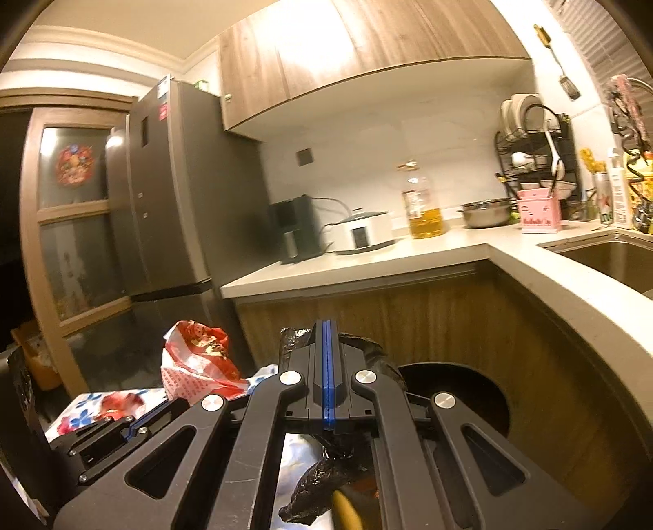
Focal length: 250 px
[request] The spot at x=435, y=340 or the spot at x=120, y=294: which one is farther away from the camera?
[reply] the spot at x=120, y=294
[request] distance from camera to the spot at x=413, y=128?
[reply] 1107 mm
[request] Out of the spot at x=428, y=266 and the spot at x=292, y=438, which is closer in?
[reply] the spot at x=292, y=438
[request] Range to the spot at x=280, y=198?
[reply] 1420 mm
